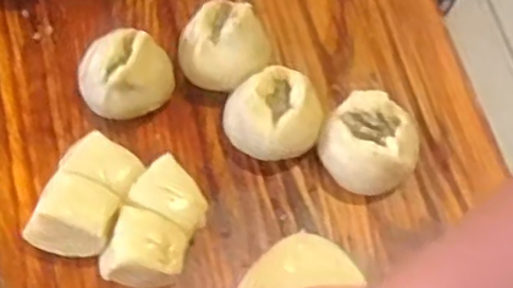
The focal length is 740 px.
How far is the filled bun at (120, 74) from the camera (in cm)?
60.4
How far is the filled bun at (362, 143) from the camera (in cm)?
57.8
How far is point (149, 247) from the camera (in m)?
0.520
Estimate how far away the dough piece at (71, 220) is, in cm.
55.6
